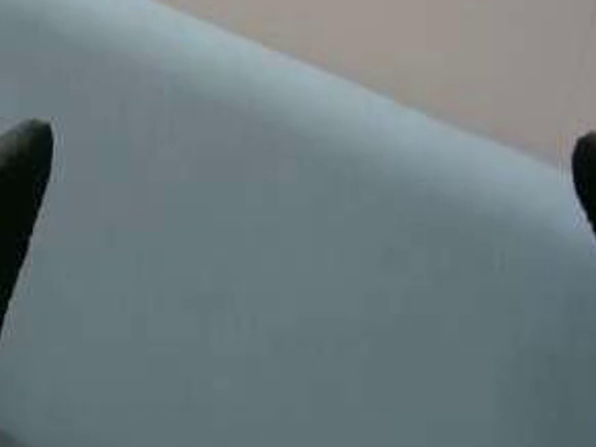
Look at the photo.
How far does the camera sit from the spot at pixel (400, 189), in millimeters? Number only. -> 596
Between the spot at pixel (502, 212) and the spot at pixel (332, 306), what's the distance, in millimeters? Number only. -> 162
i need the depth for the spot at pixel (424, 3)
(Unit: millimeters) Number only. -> 694
